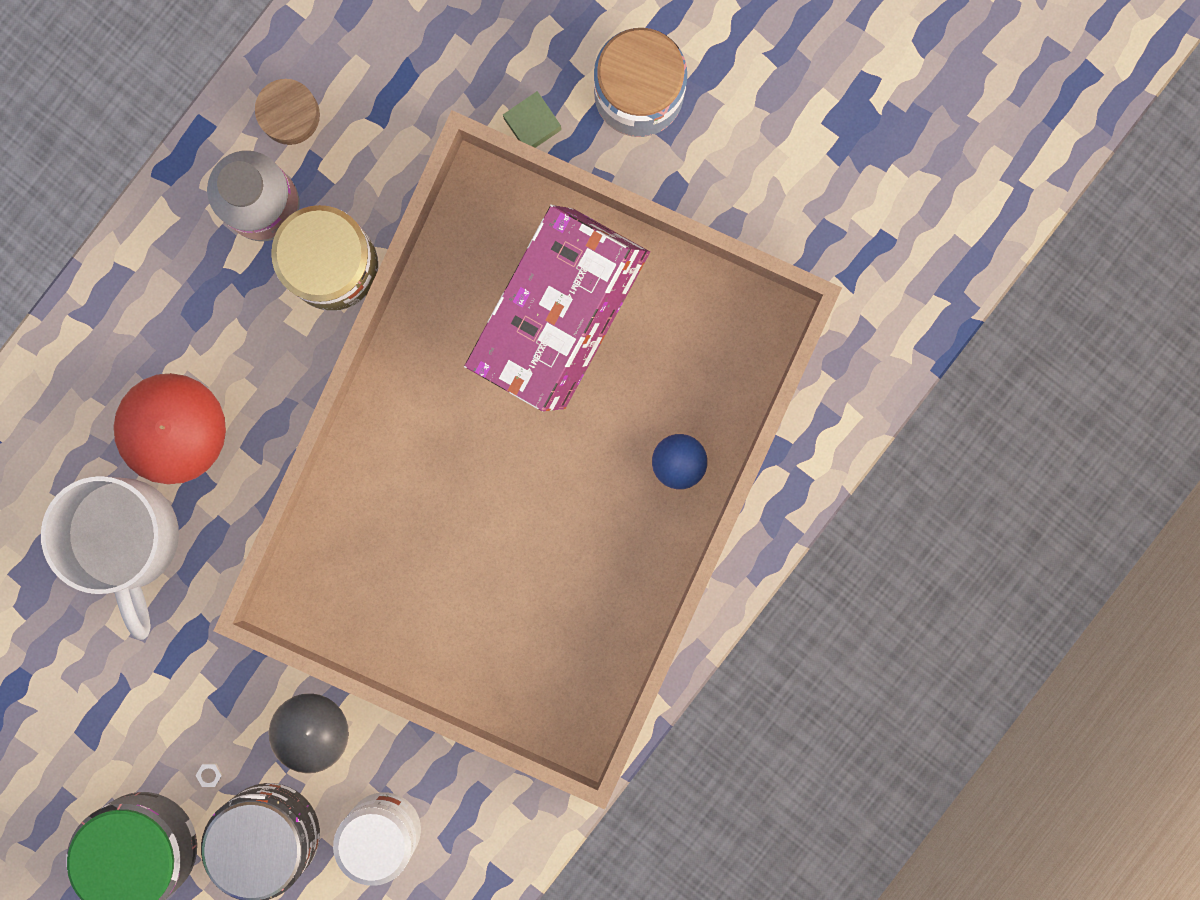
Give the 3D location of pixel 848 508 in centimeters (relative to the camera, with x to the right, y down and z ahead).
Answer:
(24.6, 5.8, 336.5)

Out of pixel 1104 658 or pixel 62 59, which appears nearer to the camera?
pixel 1104 658

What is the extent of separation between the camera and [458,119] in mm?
2373

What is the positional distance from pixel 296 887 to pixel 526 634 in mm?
246

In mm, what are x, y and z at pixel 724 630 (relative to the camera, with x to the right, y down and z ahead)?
(90, 130, 2441)

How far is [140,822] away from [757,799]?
1150 mm

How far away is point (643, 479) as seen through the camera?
8.006ft

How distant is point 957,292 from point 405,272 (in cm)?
39.8

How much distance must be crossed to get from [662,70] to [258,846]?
596 millimetres

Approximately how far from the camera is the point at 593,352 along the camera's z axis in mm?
2374

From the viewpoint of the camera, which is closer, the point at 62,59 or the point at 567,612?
the point at 567,612

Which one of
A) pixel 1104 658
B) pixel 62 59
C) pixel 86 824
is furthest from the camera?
pixel 62 59

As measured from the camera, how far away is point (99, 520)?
96.02 inches

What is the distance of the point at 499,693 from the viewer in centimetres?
243.8

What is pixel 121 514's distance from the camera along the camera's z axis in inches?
96.02

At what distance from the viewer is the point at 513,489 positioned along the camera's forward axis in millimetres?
2440

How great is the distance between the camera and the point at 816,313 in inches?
93.32
